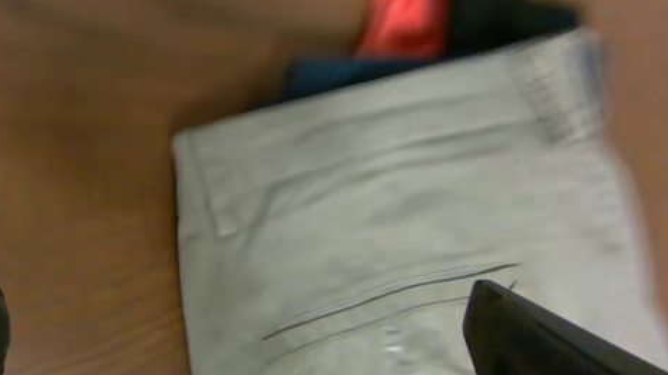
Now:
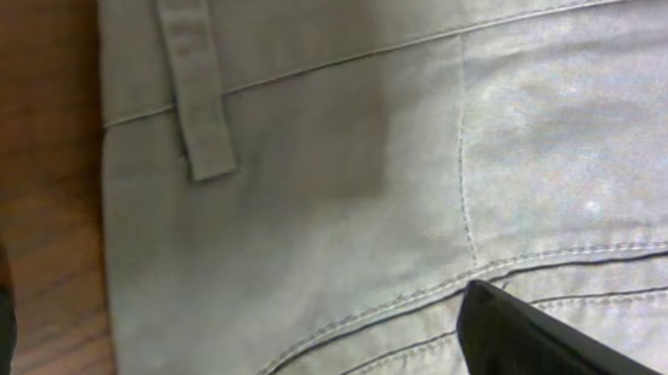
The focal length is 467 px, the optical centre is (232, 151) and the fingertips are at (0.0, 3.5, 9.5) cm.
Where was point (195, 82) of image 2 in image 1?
[218, 195]
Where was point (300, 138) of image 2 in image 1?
[275, 219]
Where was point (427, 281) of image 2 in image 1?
[351, 292]
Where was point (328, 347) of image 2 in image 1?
[296, 328]
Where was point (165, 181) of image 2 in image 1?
[206, 240]
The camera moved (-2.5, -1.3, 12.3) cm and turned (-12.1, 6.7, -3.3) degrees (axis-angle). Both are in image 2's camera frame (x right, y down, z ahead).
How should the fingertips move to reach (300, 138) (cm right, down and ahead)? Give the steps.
Same point in image 1: (275, 219)
Lens distortion: small
Corrected for the turn = (275, 219) rotated by (12.1, -6.7, 3.3) degrees = (219, 120)
Shift in x = 219 − 300 = -81 px
Pixels from centre = 219 − 232 = -13 px
Depth = (focal length × move right − pixels from centre × move ahead) / shift = (467 × (-2.5) − (-13) × 12.3) / (-81) = (-1167.5 − (-159.9)) / (-81) = -1007.6 / (-81) = 12.4 cm
Right of the camera = (x − centre x) × depth / focal length = (300 − 232) × 12.4 / 467 = 1.8 cm
Down from the camera = (y − centre y) × depth / focal length = (138 − 151) × 12.4 / 467 = -0.3 cm
Offset = (right, down, depth) − fingertips = (1.8, -0.3, 12.4) − (0.0, 3.5, 9.5) = (1.8, -3.8, 2.9) cm
Between the fingers? no
